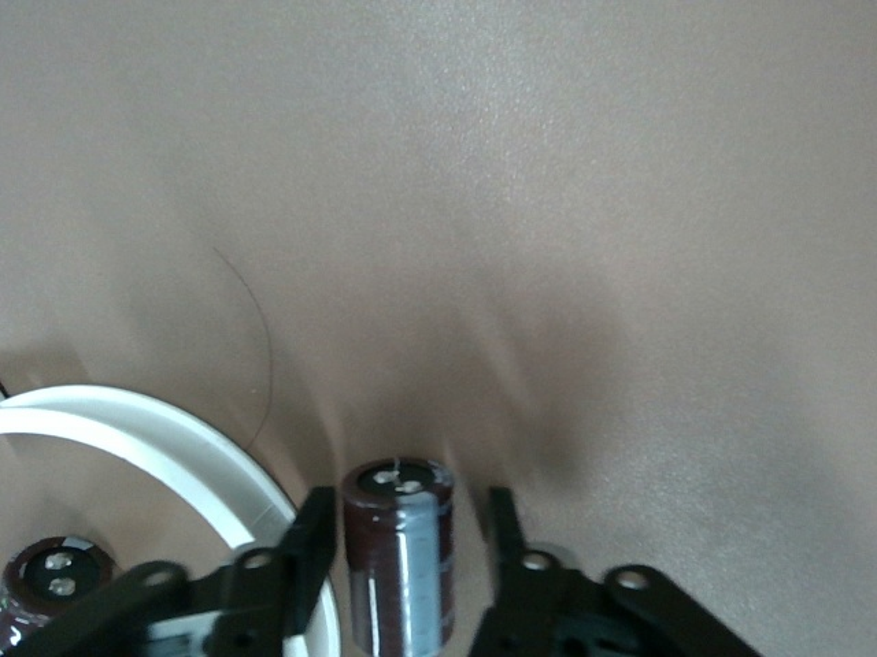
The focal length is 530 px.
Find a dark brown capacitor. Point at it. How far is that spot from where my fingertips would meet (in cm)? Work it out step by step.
Where the fingertips would meet: at (409, 534), depth ≈ 16.4 cm
Dark brown capacitor: at (398, 555), depth ≈ 12.8 cm
Ahead = object depth − fingertip depth = 12.8 − 16.4 = -3.6 cm
Right of the fingertips ≈ -0.1 cm
Down from the fingertips ≈ -0.9 cm
Straight-line distance = √(ahead² + right² + down²) = √((-3.6)² + (-0.1)² + (-0.9)²) = 3.7 cm
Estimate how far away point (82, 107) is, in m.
0.155
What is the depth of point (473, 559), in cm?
15.8
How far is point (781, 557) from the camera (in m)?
0.142
